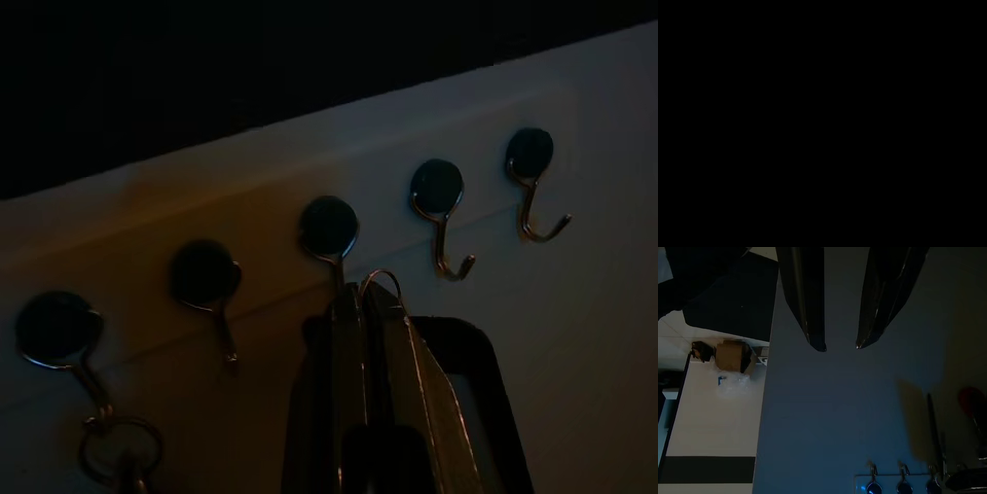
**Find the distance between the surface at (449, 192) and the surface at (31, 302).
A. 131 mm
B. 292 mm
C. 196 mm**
A. 131 mm

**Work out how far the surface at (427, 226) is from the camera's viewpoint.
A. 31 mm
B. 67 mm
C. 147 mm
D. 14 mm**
C. 147 mm

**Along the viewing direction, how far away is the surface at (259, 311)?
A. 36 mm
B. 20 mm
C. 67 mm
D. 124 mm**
D. 124 mm

